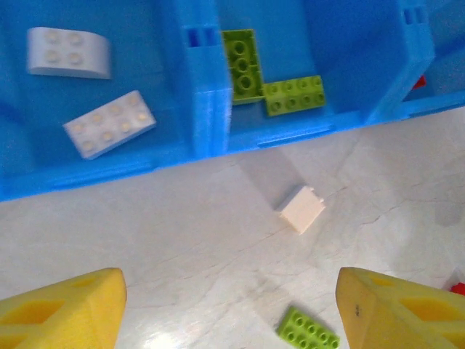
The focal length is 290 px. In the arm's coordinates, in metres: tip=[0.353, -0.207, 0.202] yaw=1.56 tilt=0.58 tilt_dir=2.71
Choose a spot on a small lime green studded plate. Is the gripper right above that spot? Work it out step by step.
Small lime green studded plate: at (308, 330)
Where the gripper would land: (180, 226)
Gap right in the picture ≈ 0.125 m
Gap up in the picture ≈ -0.107 m
Picture right, in the arm's axes = (cos(yaw), sin(yaw)) = (cos(1.56), sin(1.56)) = (0.011, 1.000)
Picture up, in the arm's axes = (-sin(yaw), cos(yaw)) = (-1.000, 0.011)
Move = gap right × picture right + gap up × picture up = 0.125 × (0.011, 1.000) + (-0.107) × (-1.000, 0.011) = (0.108, 0.124) m
Goal = tip + move = (0.353, -0.207) + (0.108, 0.124) = (0.461, -0.083) m
Length of the move = √(0.108² + 0.124²) = 0.164 m
Lined up (within 0.02 m)? 0.164 ≥ 0.02, so no
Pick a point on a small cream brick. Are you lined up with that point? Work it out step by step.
Small cream brick: at (301, 209)
Where the gripper would land: (180, 226)
Gap right in the picture ≈ 0.116 m
Gap up in the picture ≈ 0.013 m
Picture right, in the arm's axes = (cos(yaw), sin(yaw)) = (cos(1.56), sin(1.56)) = (0.011, 1.000)
Picture up, in the arm's axes = (-sin(yaw), cos(yaw)) = (-1.000, 0.011)
Move = gap right × picture right + gap up × picture up = 0.116 × (0.011, 1.000) + 0.013 × (-1.000, 0.011) = (-0.012, 0.116) m
Goal = tip + move = (0.353, -0.207) + (-0.012, 0.116) = (0.341, -0.091) m
Length of the move = √((-0.012)² + 0.116²) = 0.117 m
Lined up (within 0.02 m)? 0.117 ≥ 0.02, so no
